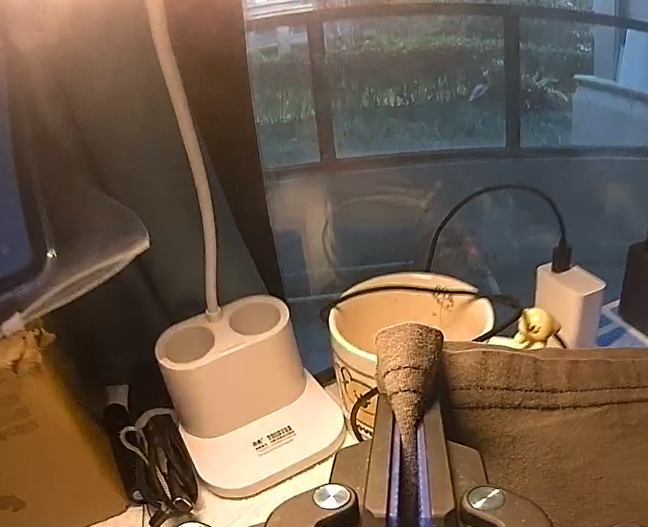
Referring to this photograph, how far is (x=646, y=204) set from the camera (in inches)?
13.54

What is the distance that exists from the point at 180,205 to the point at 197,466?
0.15 m

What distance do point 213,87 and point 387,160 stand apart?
139 mm

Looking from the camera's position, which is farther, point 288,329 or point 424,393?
point 288,329

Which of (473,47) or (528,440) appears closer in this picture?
(528,440)

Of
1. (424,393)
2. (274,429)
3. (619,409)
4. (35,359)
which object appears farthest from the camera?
(274,429)

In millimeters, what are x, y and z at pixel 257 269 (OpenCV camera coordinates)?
(-47, 3, 313)

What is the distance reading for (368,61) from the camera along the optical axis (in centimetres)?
30.2

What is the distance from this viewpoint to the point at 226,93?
27.5 centimetres

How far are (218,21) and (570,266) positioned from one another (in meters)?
0.28

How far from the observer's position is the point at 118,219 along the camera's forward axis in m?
0.21

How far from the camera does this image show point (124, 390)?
316mm

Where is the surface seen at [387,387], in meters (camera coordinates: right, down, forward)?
(0.016, 0.032, 0.112)

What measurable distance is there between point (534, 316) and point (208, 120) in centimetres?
22.6

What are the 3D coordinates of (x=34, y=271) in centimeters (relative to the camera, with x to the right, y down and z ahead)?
(-14.4, 0.1, 18.9)

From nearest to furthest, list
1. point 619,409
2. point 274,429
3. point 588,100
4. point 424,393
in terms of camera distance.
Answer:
point 424,393
point 619,409
point 274,429
point 588,100

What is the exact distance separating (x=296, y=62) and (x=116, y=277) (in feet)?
0.62

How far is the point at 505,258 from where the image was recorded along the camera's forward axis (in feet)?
1.12

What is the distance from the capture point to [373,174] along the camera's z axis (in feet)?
1.10

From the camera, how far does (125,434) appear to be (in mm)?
258

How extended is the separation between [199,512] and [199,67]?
26.5 centimetres

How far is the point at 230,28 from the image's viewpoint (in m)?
0.26

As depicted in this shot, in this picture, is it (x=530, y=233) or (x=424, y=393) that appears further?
(x=530, y=233)
